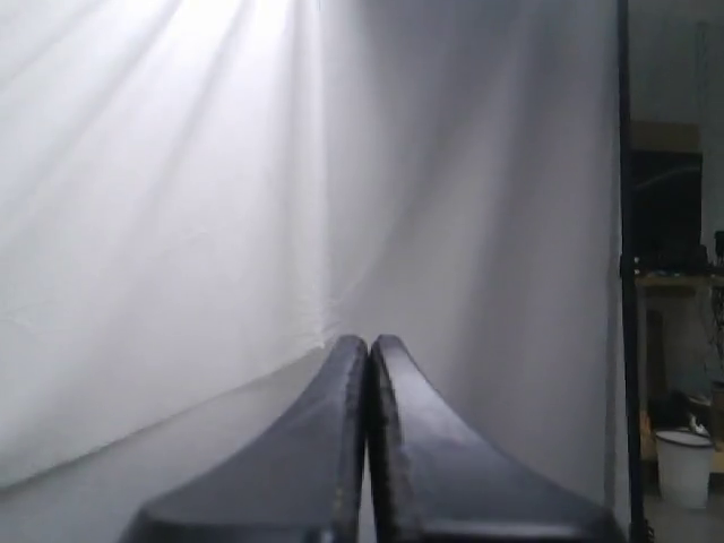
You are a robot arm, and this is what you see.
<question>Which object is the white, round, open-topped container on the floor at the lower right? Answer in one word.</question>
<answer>Bucket</answer>
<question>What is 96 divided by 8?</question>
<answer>96 divided by 8 is 12.</answer>
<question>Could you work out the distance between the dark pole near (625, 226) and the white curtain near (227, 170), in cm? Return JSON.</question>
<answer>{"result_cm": 67}</answer>
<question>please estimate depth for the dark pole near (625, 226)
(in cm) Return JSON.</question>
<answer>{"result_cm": 96}</answer>
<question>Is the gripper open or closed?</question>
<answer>The gripper is closed, or very nearly so.</answer>
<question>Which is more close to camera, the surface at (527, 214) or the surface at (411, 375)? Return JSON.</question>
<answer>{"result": "surface at (411, 375)"}</answer>
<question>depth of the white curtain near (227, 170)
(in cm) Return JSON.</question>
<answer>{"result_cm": 87}</answer>
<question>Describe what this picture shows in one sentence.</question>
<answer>A dark two-fingered gripper points toward a large white curtain, with a dark vertical pole and a cluttered area with a shelf and a white bucket on the right.</answer>
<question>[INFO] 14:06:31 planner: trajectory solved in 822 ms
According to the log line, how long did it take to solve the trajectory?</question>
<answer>822 ms</answer>
